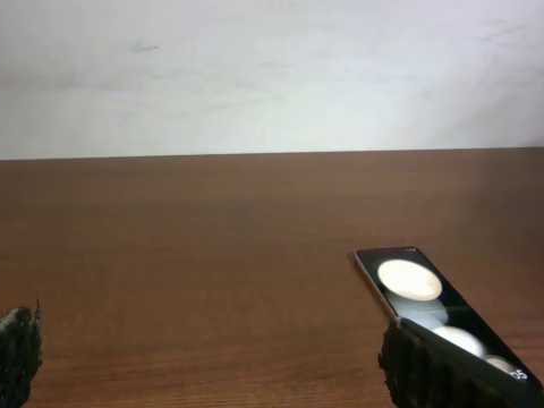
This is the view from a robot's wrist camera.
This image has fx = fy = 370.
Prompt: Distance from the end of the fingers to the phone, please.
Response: 308 mm.

